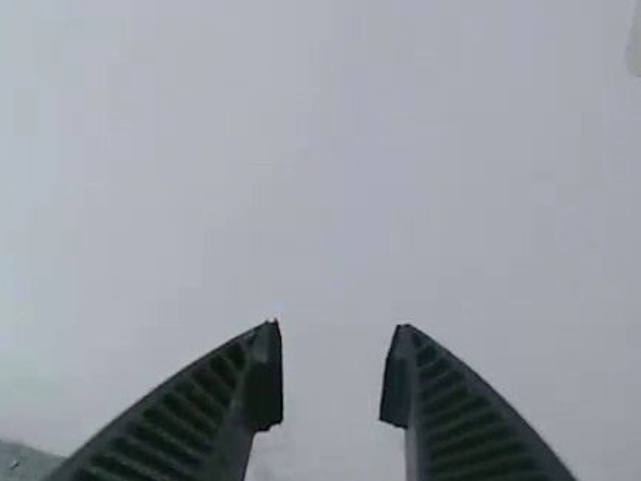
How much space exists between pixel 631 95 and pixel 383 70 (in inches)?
5.58

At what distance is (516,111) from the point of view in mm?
395

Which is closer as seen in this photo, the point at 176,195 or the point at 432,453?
the point at 432,453

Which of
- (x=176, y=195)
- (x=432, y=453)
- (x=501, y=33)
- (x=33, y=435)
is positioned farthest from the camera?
(x=33, y=435)

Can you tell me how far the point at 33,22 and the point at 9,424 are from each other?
36.8 centimetres

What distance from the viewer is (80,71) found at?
485 millimetres

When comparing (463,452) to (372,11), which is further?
(372,11)

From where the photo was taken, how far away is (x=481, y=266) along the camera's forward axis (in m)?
0.43

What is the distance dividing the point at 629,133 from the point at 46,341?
1.577 feet

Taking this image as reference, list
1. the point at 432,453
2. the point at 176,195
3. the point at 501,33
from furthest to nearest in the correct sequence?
the point at 176,195 > the point at 501,33 > the point at 432,453

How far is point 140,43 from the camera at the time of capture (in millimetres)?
463

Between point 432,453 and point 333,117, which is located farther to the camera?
point 333,117

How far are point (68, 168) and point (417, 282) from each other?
281 mm

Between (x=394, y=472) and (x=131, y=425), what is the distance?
43.8 cm

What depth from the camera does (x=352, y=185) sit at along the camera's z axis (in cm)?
44.4

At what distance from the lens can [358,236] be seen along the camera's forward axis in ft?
1.49

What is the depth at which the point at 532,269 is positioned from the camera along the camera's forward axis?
42.1cm

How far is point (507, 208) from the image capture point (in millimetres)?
414

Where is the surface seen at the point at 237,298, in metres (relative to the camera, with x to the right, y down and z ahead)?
(-0.062, 0.043, 0.502)

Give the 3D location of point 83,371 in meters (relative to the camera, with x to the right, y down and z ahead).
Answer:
(-0.202, 0.111, 0.578)

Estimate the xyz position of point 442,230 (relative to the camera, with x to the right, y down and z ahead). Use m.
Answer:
(0.079, -0.006, 0.432)

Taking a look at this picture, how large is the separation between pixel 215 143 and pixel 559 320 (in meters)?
0.26

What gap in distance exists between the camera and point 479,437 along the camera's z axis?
9.4cm
